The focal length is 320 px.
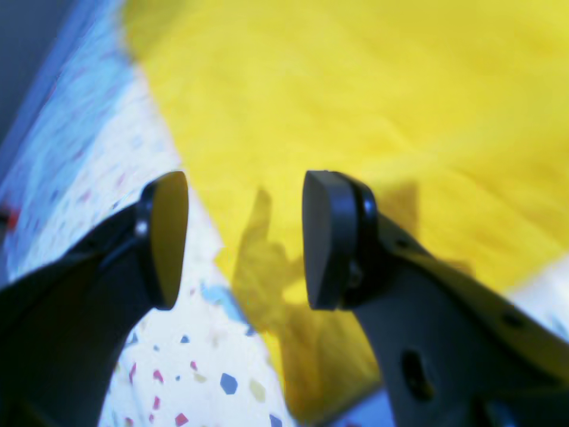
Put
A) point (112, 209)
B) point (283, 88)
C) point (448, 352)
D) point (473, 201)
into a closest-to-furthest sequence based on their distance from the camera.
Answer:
point (448, 352) < point (473, 201) < point (283, 88) < point (112, 209)

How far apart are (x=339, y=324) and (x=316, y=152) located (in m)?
0.096

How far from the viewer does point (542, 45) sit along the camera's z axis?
0.141 metres

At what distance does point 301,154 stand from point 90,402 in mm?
161

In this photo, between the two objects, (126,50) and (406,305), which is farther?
(126,50)

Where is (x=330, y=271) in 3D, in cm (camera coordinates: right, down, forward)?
(1.2, 1.5, 8.8)

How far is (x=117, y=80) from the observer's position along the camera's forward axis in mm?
341

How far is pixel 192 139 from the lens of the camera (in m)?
0.256

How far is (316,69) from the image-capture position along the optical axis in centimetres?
20.1

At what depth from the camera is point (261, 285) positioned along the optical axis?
0.201 m

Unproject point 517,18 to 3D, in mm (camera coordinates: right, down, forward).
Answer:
(99, -84, 148)

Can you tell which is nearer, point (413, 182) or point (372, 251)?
point (372, 251)

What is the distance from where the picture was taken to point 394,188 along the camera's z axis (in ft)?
0.542

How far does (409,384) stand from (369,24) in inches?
7.17

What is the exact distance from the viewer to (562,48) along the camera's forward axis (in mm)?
138

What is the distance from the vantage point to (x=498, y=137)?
144 millimetres

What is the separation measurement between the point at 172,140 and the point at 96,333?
227 millimetres

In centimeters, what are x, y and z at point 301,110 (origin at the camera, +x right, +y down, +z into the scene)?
(1.0, -6.4, 20.2)

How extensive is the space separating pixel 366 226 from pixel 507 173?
9.1 centimetres

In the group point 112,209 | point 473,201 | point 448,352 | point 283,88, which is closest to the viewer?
point 448,352

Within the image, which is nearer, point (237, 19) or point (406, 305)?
point (406, 305)

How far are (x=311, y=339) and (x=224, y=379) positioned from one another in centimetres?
7.5

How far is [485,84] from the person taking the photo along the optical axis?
150 millimetres
